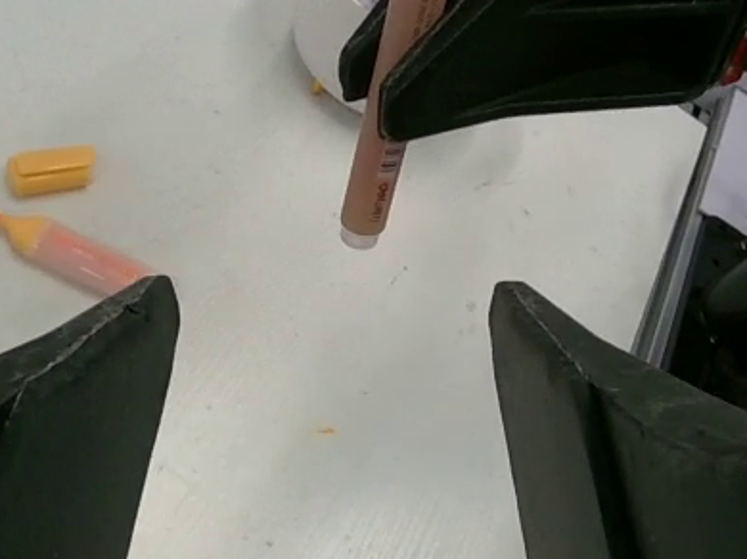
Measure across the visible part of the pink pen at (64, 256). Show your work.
True size ≈ 2.4 cm
Edge pixels: (56, 275), (76, 234)
Size in pixels = √((76 - 56)² + (275 - 234)²) = 46 px
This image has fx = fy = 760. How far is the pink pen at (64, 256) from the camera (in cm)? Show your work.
Distance from the camera = focal length · true size / size in pixels = 760 · 2.4 / 46 = 39.7 cm
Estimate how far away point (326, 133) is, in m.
0.516
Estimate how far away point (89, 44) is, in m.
0.488
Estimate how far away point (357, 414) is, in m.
0.409
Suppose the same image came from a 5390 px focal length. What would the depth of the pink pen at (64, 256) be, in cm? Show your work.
Distance from the camera = focal length · true size / size in pixels = 5390 · 2.4 / 46 = 281.2 cm
